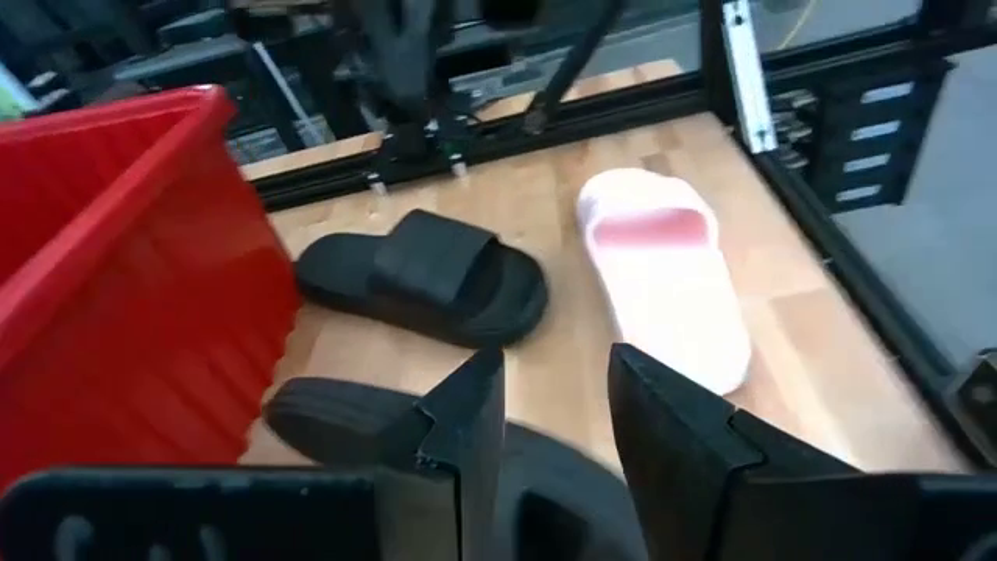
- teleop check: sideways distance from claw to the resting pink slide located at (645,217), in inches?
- Right 4.0 in
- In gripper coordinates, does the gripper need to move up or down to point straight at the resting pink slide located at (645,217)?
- Down
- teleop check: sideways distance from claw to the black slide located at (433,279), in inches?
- Left 2.6 in
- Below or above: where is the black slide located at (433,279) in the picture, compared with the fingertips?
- Above
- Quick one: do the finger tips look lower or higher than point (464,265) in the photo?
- Lower
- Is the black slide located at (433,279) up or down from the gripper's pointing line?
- Down
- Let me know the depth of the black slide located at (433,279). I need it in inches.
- 15.7 in
